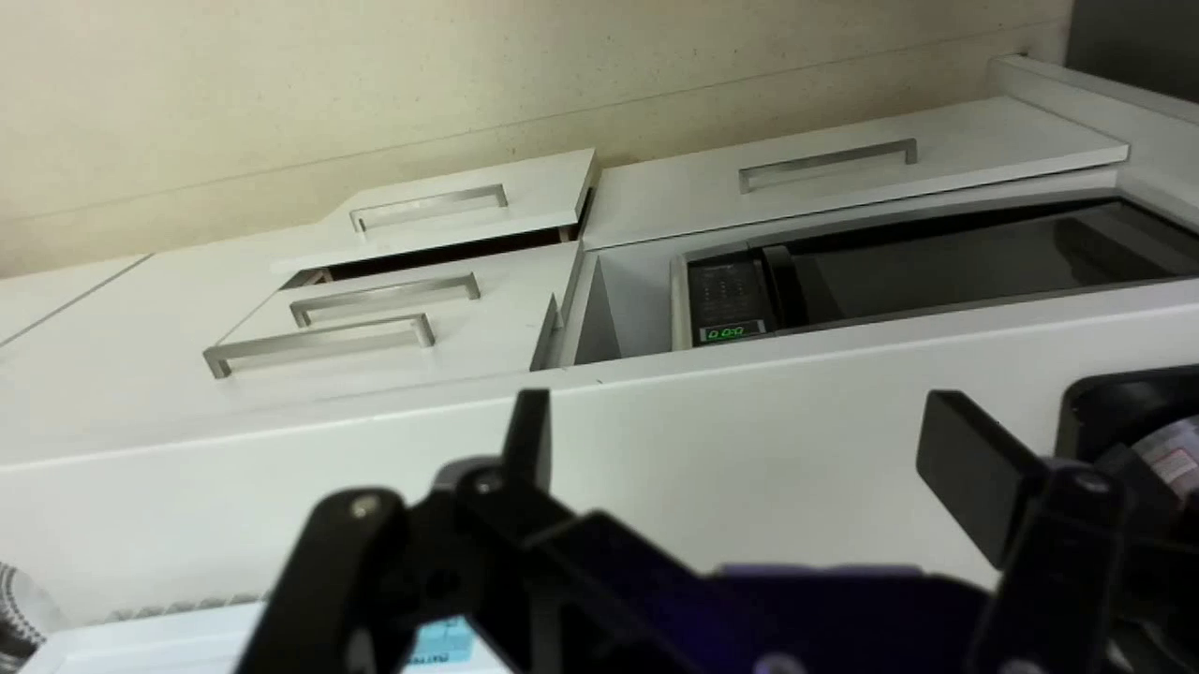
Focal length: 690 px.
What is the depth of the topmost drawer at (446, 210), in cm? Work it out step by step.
Actual size ≈ 46.0 cm
Edge pixels: (312, 236), (590, 184)
Size in the image = √((590 − 312)² + (236 − 184)²) = 283 px
Depth = focal length × actual size ÷ size in the image = 690 × 46.0 ÷ 283 = 112.2 cm
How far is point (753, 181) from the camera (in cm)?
105.4
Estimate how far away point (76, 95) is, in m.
1.445
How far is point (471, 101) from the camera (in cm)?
140.4
